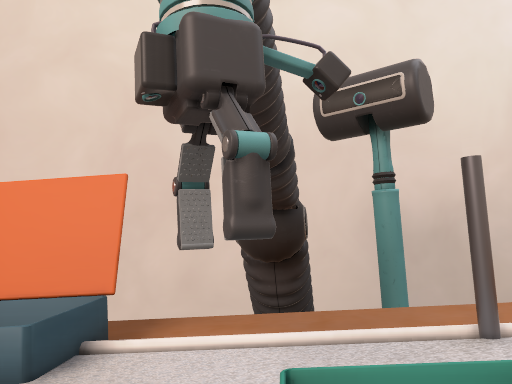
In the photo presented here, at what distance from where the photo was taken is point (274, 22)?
1.566m

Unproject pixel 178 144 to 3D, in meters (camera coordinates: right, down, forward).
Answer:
(-0.287, -0.176, 1.551)

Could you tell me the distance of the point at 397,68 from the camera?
723 mm

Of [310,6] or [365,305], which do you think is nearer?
[365,305]

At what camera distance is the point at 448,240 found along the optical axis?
1454 millimetres

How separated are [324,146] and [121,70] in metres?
0.819

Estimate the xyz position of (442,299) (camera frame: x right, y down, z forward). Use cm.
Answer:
(64.1, 36.9, 143.8)

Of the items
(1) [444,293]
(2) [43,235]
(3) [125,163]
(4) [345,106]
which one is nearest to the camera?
(2) [43,235]

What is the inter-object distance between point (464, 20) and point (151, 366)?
5.391 ft

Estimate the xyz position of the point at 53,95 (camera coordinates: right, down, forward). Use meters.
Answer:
(-0.775, -0.369, 1.602)

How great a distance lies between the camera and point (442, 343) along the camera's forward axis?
1.096 ft

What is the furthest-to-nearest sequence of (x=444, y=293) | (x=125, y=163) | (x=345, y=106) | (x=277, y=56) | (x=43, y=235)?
(x=125, y=163), (x=444, y=293), (x=345, y=106), (x=43, y=235), (x=277, y=56)

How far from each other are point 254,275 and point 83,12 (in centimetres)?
146.6

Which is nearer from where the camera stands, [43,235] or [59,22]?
[43,235]

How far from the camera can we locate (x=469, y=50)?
150.6 cm

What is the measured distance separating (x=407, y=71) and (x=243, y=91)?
0.545 metres

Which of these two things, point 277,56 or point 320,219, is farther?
point 320,219

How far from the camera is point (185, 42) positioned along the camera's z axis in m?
0.241

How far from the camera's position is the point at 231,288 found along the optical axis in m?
1.491

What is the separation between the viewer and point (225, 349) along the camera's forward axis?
0.354 meters

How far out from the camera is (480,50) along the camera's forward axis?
1.503m

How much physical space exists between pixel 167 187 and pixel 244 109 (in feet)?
4.342

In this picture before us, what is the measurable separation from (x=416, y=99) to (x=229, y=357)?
1.796ft
